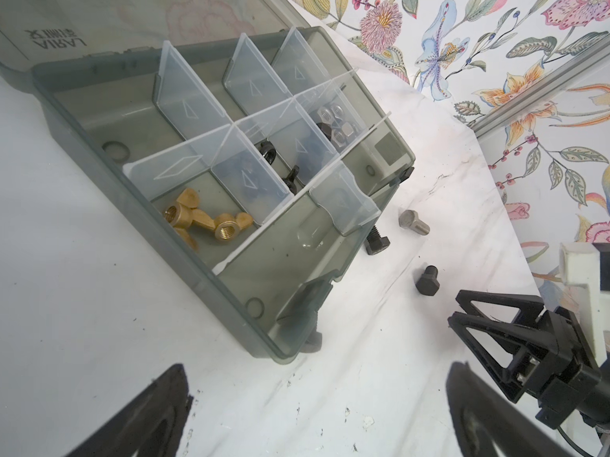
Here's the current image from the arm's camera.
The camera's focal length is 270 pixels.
Prompt: Does the black bolt seen at <428, 285> lie left or right of the jaws?
Response: Right.

Prompt: Does the brass wing nut seen at <185, 214> lie left or right of the jaws?
Response: Left.

Prompt: Does the grey organizer box seen at <179, 108> lie left or right of the jaws?
Response: Left.

Prompt: At what distance from the camera does the grey organizer box seen at <179, 108> appear?
Response: 19.8 centimetres.

